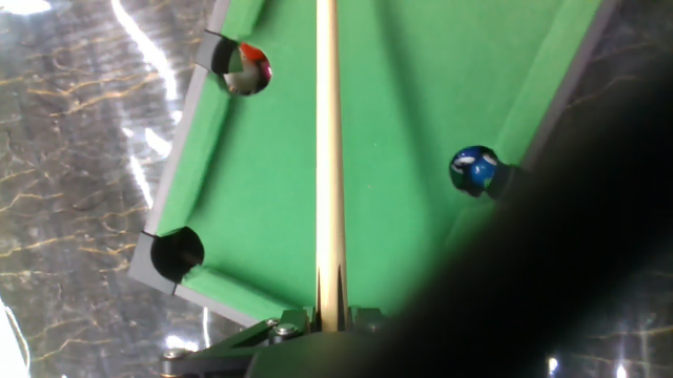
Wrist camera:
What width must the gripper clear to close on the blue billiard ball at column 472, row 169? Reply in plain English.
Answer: Best guess: 1.2 inches.
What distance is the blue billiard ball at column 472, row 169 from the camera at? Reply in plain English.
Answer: It's 13.2 inches away.
